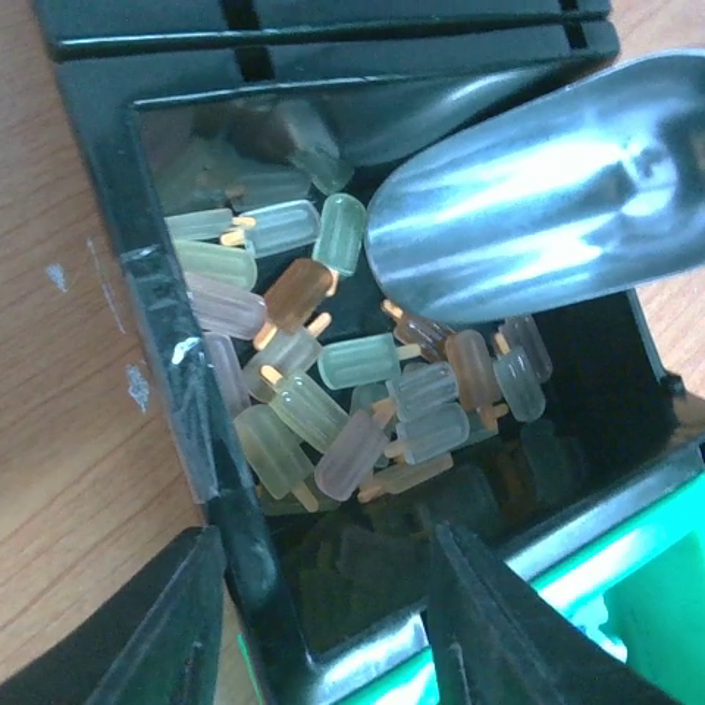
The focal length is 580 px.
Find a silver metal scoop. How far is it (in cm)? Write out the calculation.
Pixel: (633, 175)
Endpoints: (551, 94), (616, 290)
Size in the image = √((616 − 551)² + (290 − 94)²) = 206 px
Real size ≈ 5.9 cm
Depth = focal length × real size / size in the image = 580 × 5.9 / 206 = 16.6 cm
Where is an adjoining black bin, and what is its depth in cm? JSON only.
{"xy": [638, 434], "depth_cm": 16.6}
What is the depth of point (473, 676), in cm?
7.0
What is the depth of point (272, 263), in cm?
18.5
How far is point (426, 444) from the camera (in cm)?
19.3
